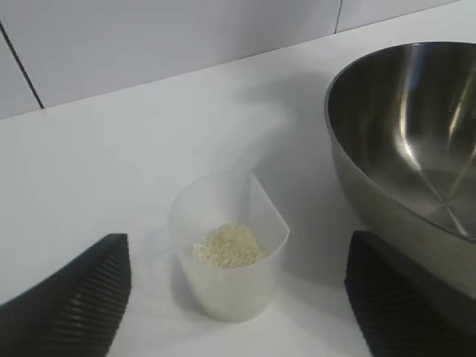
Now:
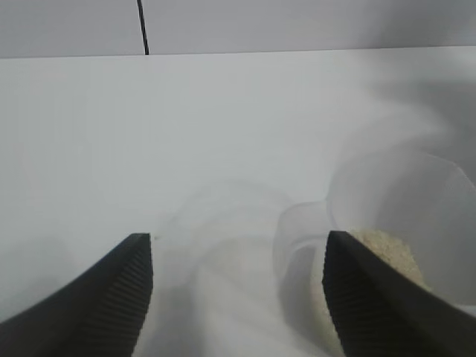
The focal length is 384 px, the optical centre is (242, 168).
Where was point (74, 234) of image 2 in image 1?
[7, 286]
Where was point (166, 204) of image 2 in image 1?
[78, 241]
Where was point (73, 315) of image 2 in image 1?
on the gripper
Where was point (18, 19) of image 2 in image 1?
out of view
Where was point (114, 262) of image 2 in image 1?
on the gripper
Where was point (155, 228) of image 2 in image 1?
hidden
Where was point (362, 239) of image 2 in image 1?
[219, 231]
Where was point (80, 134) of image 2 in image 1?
out of view
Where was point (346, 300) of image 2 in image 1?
on the gripper
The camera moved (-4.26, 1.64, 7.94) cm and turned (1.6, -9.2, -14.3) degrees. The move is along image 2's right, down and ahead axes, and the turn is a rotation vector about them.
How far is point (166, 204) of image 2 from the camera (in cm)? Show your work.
Same point in image 1: (78, 241)
Lens distortion: small
With the camera's turn undone = (78, 241) rotated by (-1.6, 9.2, 14.3) degrees = (132, 214)
Shift in x = 132 - 166 = -34 px
Pixels from centre = 132 - 242 = -110 px
Depth = (focal length * move right - pixels from centre * move ahead) / shift = (384 * (-4.26) - (-110) * 7.94) / (-34) = (-1635.84 - (-873.4)) / (-34) = -762.44 / (-34) = 22.4 cm
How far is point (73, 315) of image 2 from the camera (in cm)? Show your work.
Same point in image 1: it moves with the camera, so can't triangulate
Depth: about 7.5 cm
